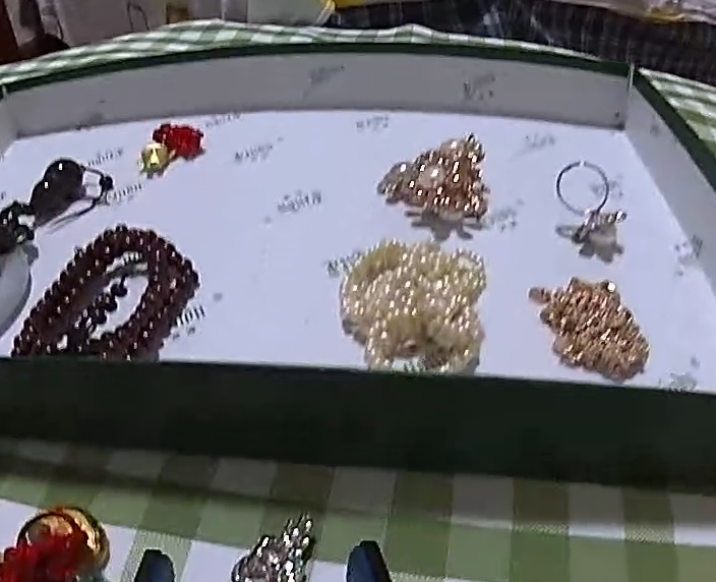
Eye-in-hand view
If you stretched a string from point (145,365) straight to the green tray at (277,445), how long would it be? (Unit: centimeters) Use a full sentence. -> The vector from point (145,365) to the green tray at (277,445) has a length of 3.7 centimeters.
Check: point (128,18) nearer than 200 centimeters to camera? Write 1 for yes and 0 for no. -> 1
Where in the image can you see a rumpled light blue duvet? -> I can't see the rumpled light blue duvet here.
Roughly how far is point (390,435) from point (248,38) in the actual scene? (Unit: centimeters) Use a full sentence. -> Point (390,435) and point (248,38) sit about 38.4 centimeters from each other.
